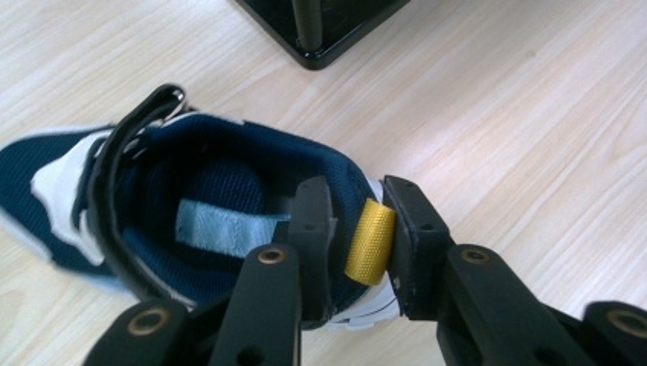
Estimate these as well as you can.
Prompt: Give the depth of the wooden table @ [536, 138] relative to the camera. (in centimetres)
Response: 20.5

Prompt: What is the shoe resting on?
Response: The shoe is resting on a light surface with a wood-grain pattern.

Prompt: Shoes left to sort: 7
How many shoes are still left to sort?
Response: 7 shoes

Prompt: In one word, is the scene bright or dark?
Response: Bright

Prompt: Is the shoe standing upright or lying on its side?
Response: The shoe is standing upright with its opening facing up.

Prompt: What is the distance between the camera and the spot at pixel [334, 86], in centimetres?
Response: 22.0

